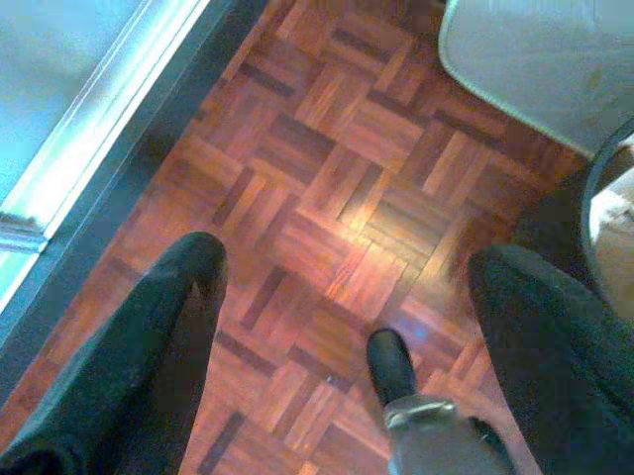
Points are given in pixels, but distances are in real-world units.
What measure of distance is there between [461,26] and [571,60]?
0.149 metres

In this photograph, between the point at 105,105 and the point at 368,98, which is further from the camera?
the point at 368,98

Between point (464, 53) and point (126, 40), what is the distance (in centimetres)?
51.0

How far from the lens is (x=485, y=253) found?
0.304ft

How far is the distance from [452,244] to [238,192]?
1.221 feet

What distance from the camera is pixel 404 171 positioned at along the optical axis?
0.686 metres

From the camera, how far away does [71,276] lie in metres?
0.656

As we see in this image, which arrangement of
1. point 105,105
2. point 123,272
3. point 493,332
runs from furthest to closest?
point 123,272, point 105,105, point 493,332

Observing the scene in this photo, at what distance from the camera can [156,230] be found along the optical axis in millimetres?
697

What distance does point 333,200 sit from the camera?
690 mm

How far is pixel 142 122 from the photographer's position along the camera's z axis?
0.635 m

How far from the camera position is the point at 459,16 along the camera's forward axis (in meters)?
0.537

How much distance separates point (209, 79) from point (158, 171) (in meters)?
0.186

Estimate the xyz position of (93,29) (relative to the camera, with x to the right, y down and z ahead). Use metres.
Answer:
(-0.312, -0.287, 0.554)

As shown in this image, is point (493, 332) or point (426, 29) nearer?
point (493, 332)

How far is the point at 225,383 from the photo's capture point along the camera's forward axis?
659 mm

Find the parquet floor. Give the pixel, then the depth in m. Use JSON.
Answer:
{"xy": [338, 198], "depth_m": 0.690}

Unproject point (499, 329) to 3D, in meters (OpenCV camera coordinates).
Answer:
(0.039, 0.020, 0.087)
